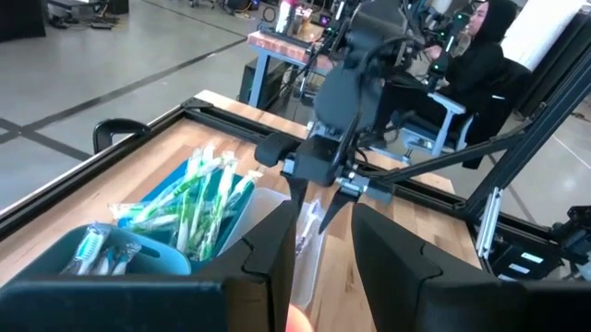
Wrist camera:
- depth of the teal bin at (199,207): 45 cm
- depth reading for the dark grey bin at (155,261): 36 cm
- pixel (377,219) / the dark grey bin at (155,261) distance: 35 cm
